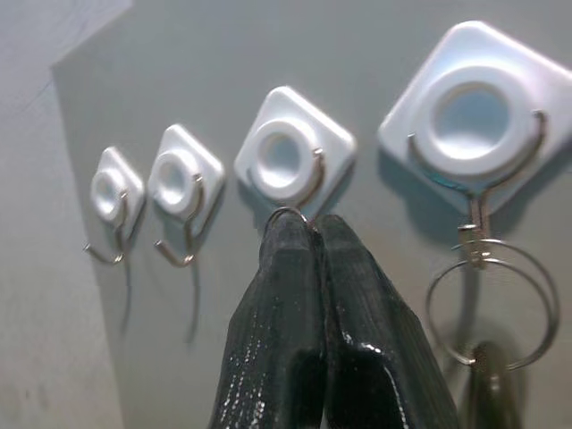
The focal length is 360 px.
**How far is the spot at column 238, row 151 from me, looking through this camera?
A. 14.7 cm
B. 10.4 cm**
A.

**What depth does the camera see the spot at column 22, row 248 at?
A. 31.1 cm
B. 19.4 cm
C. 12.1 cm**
A.

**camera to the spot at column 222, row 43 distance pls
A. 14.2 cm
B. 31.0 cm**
A.

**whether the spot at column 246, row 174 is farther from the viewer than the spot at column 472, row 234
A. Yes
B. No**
A.

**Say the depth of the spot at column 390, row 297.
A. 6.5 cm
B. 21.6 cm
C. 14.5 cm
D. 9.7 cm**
A.

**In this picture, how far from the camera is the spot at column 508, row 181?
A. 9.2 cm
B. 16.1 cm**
A.

